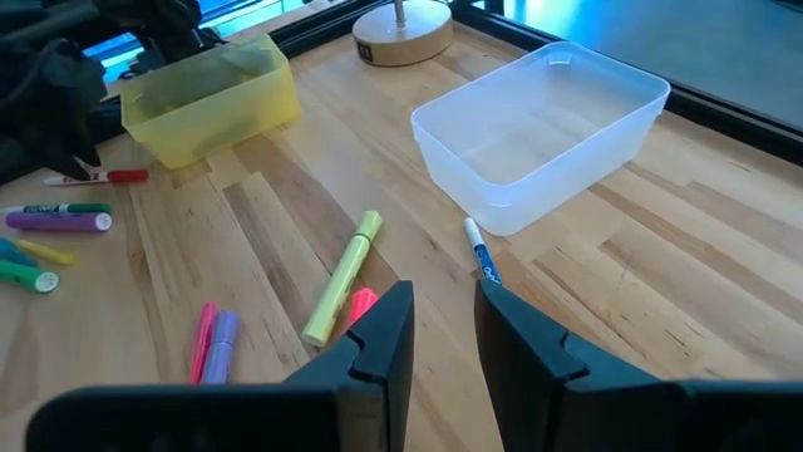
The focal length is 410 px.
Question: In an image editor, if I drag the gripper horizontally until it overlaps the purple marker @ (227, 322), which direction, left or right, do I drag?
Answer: left

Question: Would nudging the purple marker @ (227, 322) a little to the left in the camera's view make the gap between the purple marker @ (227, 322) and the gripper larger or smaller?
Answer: larger

